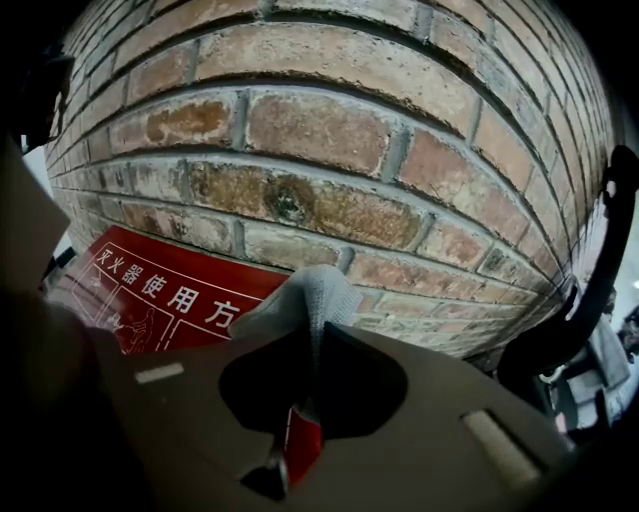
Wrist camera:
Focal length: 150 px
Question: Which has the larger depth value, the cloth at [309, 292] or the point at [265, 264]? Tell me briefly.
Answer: The point at [265, 264], by depth.

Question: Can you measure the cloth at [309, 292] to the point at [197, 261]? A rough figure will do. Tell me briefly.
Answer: Roughly 5 inches.

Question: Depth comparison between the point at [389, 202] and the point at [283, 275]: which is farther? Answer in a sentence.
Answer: That's the point at [283, 275].

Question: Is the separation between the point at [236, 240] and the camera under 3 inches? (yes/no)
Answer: no

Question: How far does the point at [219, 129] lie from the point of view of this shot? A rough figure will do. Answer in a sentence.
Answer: The camera is 4 inches from the point at [219, 129].

